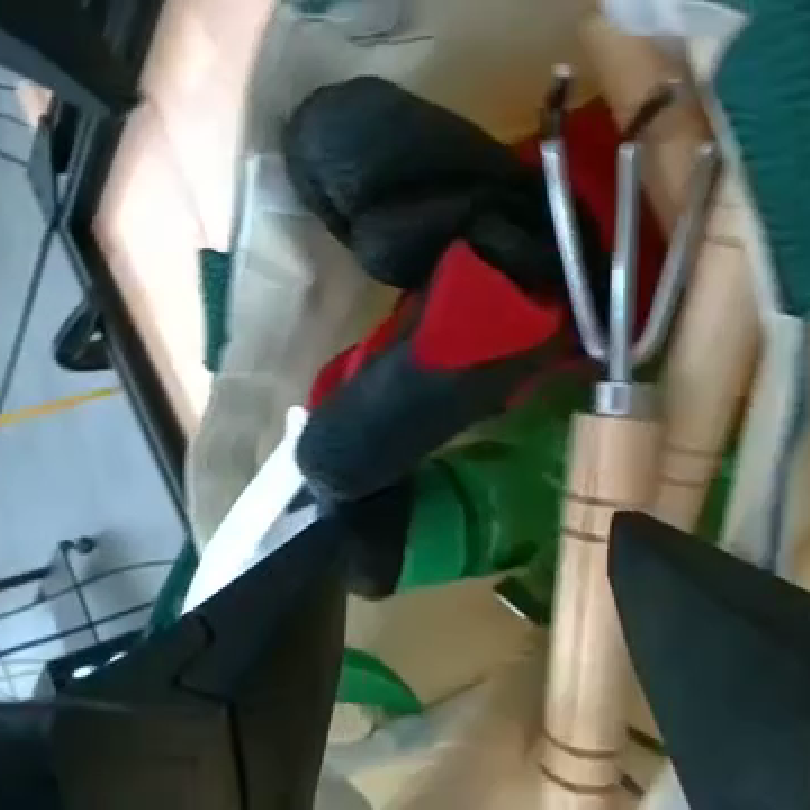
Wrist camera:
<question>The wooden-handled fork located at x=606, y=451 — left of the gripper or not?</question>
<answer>no</answer>
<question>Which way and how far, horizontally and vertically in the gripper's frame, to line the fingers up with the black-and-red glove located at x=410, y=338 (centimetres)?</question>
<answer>It's 0.9 centimetres left and 2.4 centimetres up.</answer>
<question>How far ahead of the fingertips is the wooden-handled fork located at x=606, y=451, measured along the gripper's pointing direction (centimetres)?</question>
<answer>About 2.7 centimetres, forward only.</answer>
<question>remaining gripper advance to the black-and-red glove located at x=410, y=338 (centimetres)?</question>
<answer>The black-and-red glove located at x=410, y=338: 2.7 centimetres.</answer>
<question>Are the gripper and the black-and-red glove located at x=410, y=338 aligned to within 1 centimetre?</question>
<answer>no</answer>
